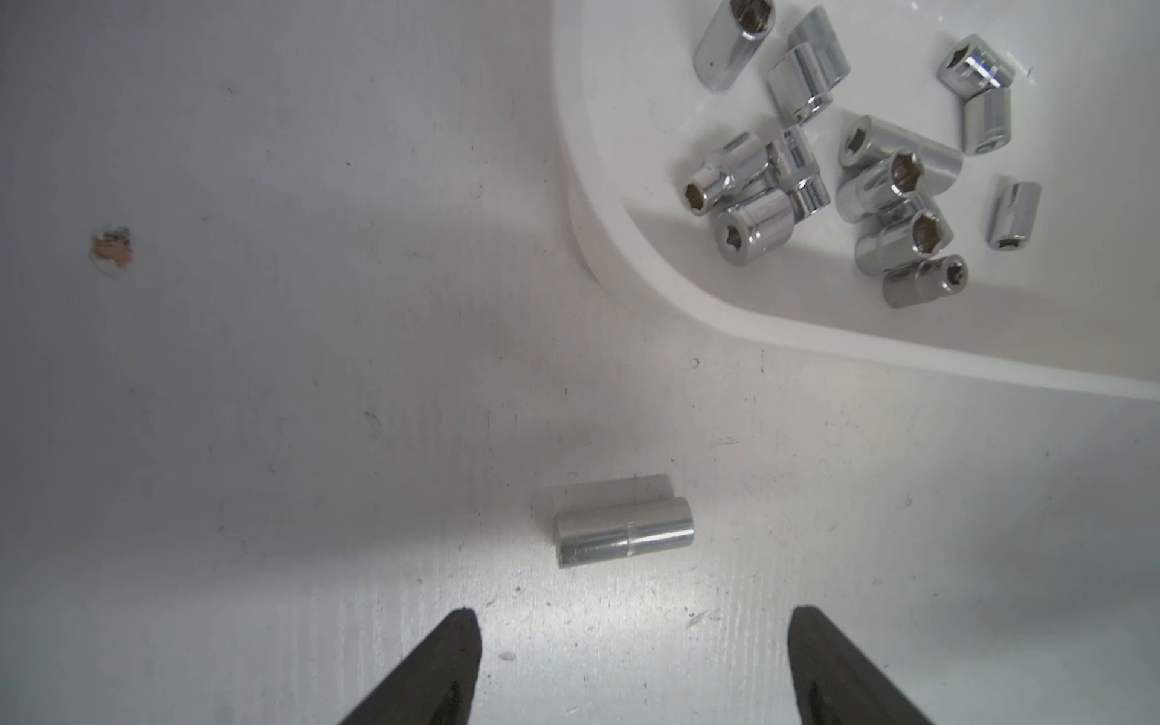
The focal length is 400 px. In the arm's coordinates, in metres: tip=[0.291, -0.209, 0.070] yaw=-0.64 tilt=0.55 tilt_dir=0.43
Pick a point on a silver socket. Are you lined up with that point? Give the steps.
Silver socket: at (1017, 209)
Where the gripper would land: (572, 547)
Error right in the picture ~ 0.211 m
Error up in the picture ~ 0.128 m
Picture right, in the arm's axes = (cos(yaw), sin(yaw)) = (cos(-0.64), sin(-0.64)) = (0.802, -0.597)
Picture up, in the arm's axes = (-sin(yaw), cos(yaw)) = (0.597, 0.802)
Move = error right * picture right + error up * picture up = 0.211 * (0.802, -0.597) + 0.128 * (0.597, 0.802) = (0.246, -0.023) m
New position = tip + move = (0.291, -0.209) + (0.246, -0.023) = (0.537, -0.232) m
Distance to move = sqrt(0.246**2 + (-0.023)**2) = 0.247 m
Lined up (within 0.02 m)? 0.247 >= 0.02, so no
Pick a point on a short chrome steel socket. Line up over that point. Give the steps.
Short chrome steel socket: at (928, 280)
Where the gripper would land: (572, 547)
Error right in the picture ~ 0.145 m
Error up in the picture ~ 0.090 m
Picture right, in the arm's axes = (cos(yaw), sin(yaw)) = (cos(-0.64), sin(-0.64)) = (0.802, -0.597)
Picture up, in the arm's axes = (-sin(yaw), cos(yaw)) = (0.597, 0.802)
Move = error right * picture right + error up * picture up = 0.145 * (0.802, -0.597) + 0.090 * (0.597, 0.802) = (0.170, -0.014) m
New position = tip + move = (0.291, -0.209) + (0.170, -0.014) = (0.461, -0.223) m
Distance to move = sqrt(0.170**2 + (-0.014)**2) = 0.171 m
Already lined up (within 0.02 m)? 0.171 >= 0.02, so no
